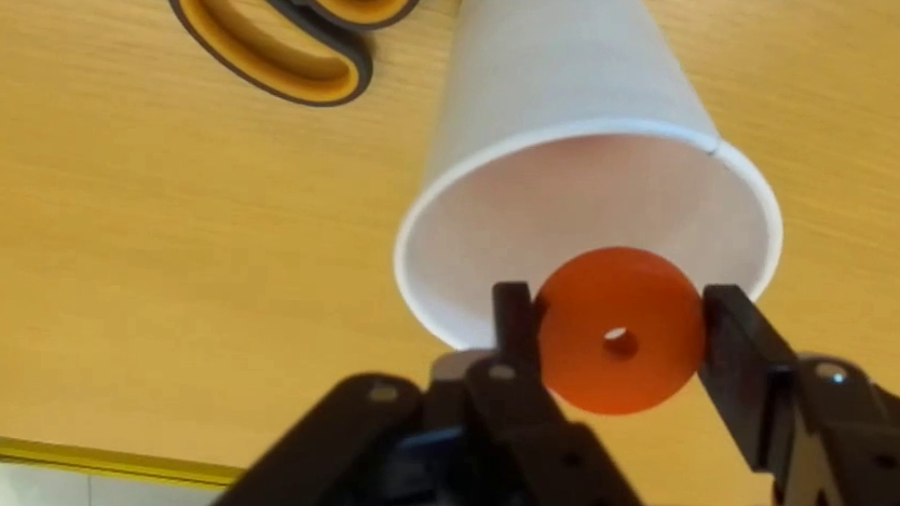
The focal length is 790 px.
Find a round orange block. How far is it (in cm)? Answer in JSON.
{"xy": [619, 363], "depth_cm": 17.1}
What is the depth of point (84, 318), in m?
0.360
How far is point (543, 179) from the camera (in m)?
0.236
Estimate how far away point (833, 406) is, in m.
0.117
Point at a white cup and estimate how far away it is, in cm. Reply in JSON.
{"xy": [554, 51], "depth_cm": 18.1}
